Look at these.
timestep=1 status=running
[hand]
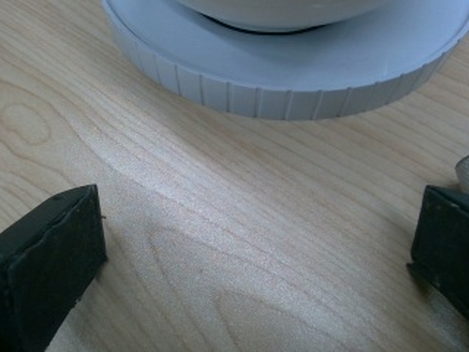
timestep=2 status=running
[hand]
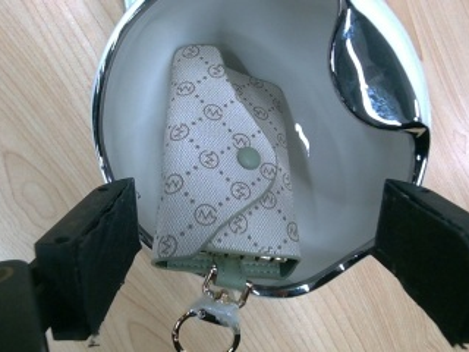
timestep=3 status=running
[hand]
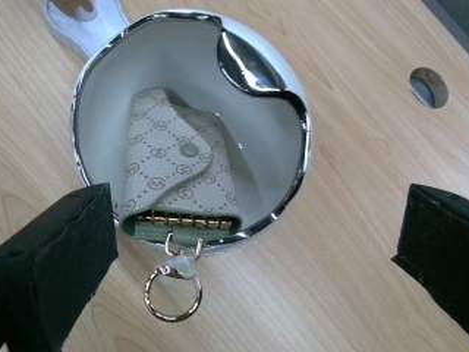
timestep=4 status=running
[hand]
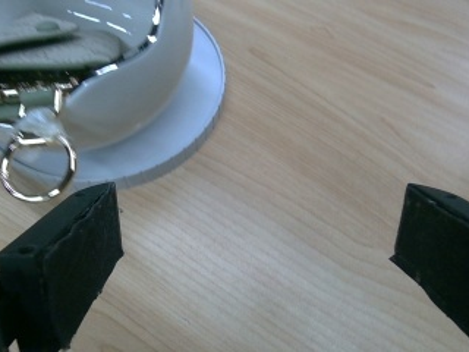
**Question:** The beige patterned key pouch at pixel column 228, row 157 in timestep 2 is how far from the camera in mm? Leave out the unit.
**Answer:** 133

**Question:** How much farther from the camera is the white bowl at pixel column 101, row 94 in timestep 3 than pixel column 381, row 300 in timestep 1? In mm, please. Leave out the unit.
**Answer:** 98

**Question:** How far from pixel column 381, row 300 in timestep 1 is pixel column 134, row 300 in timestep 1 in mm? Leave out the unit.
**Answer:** 69

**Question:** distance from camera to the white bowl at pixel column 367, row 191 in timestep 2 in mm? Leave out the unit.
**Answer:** 140

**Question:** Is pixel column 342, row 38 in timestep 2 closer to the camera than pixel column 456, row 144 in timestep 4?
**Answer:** yep

